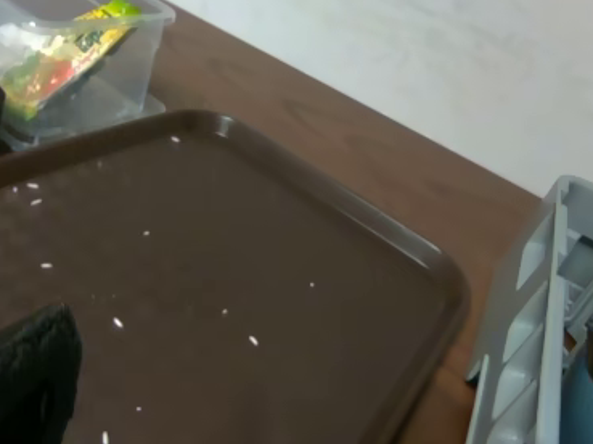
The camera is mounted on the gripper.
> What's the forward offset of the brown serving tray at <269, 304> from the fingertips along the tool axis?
About 19 cm.
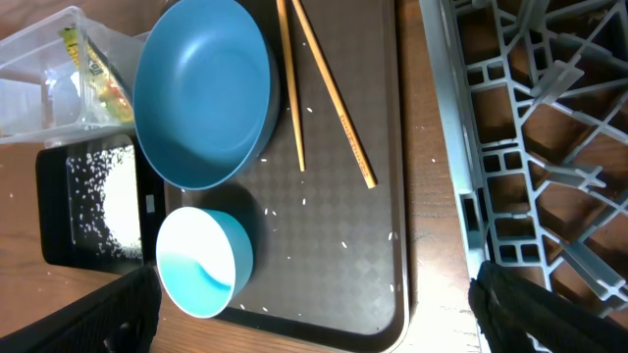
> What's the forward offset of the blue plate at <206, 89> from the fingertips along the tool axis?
About 31 cm.
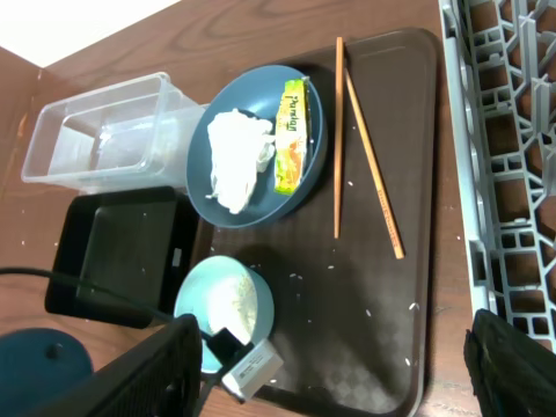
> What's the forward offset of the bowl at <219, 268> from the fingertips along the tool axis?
About 28 cm.
